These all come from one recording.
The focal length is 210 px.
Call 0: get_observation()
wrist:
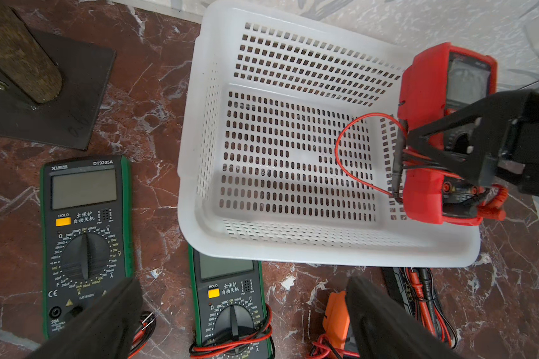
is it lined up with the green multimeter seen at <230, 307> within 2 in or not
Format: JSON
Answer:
{"result": false}
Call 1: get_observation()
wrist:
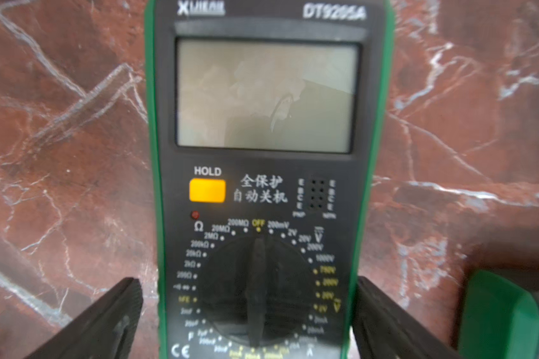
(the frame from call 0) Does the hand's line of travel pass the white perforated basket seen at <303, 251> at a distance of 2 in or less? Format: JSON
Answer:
{"result": false}
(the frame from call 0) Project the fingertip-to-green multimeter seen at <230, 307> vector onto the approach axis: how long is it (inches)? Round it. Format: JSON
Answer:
{"result_in": 3}
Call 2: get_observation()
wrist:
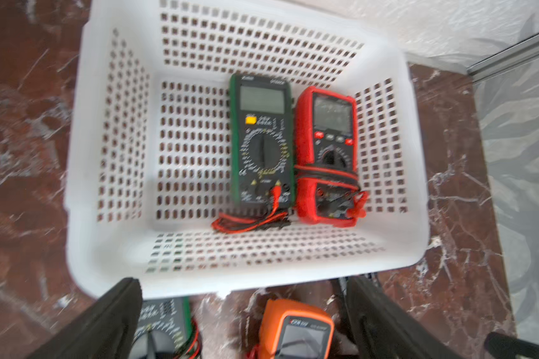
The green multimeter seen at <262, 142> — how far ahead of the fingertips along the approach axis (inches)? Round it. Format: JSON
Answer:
{"result_in": 8}
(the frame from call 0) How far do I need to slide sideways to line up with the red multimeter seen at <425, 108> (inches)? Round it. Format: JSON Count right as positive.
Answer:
{"right_in": 8}
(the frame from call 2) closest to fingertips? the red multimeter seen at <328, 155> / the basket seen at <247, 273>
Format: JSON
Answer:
{"result": "basket"}
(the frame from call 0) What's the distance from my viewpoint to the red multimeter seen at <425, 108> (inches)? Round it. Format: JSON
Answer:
{"result_in": 9}
